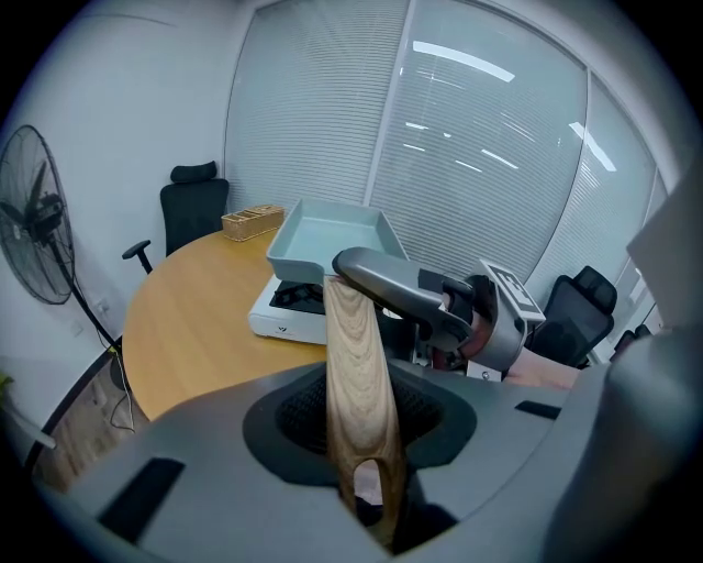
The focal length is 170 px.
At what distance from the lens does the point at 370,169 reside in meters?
0.723

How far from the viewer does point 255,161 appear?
83.6cm

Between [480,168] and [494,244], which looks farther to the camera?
[494,244]

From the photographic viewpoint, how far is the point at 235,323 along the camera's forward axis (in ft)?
1.006

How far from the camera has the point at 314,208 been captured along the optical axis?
25.2 cm

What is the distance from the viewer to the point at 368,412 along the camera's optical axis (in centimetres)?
6.9

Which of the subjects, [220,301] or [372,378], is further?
[220,301]

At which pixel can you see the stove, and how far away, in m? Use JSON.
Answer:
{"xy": [274, 318], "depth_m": 0.259}

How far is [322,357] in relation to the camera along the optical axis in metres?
0.293

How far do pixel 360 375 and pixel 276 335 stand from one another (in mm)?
254

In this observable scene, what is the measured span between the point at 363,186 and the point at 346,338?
0.857 meters

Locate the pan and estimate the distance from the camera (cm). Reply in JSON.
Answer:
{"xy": [331, 236], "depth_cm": 23.2}

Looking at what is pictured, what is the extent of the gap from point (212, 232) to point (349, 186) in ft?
3.329

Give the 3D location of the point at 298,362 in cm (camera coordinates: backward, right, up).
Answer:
(-27.6, -9.8, -14.9)

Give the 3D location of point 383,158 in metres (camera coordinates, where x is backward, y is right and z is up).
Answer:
(-0.692, 0.153, 0.591)

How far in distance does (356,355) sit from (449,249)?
0.910 meters

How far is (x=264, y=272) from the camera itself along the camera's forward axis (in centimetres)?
47.2

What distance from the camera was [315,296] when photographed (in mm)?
316
